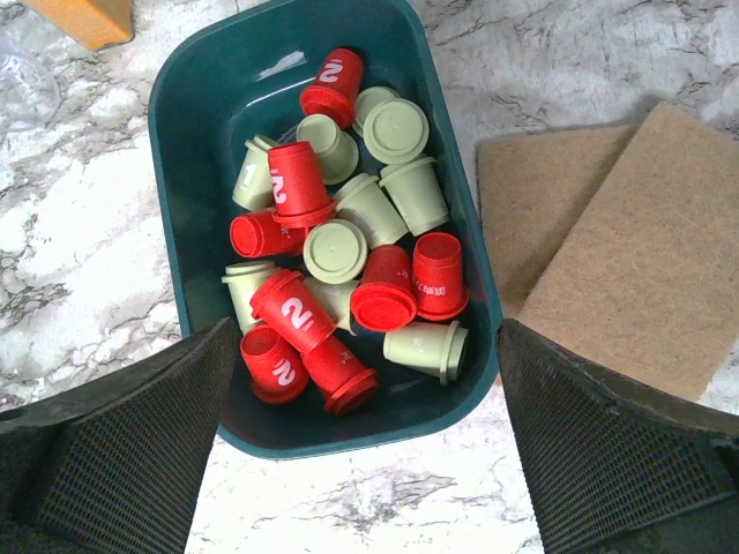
what's the side-to-side gap from the fingers to the red coffee capsule at column 281, row 377
Roughly is fine. Approximately 5 cm to the left.
Which way is the dark teal storage basket at column 214, row 98 from the fingertips, left or right, and how far? Roughly is fine. 10 cm to the left or so.
The red coffee capsule at column 281, row 377: how far in front of the fingers, along the direction the hand points? Roughly is fine. Approx. 4 cm.
Compute the depth of the dark teal storage basket at column 214, row 98 in camera coordinates. Roughly is fine. Its depth is about 29 cm.
